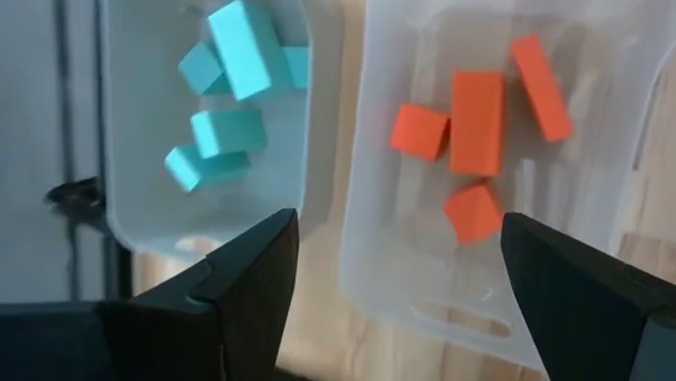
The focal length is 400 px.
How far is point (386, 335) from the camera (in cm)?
31.7
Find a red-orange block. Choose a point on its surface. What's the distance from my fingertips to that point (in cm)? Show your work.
Where the fingertips would meet: at (414, 232), depth ≈ 11.0 cm
Red-orange block: at (419, 135), depth ≈ 24.8 cm
Forward = object depth - fingertip depth = 24.8 - 11.0 = 13.8 cm
Right of the fingertips ≈ 1.6 cm
Down from the fingertips ≈ -3.6 cm
Distance = √(forward² + right² + down²) = √(13.8² + 1.6² + (-3.6)²) = 14.4 cm
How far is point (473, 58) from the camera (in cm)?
26.3
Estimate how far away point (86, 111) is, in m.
0.372
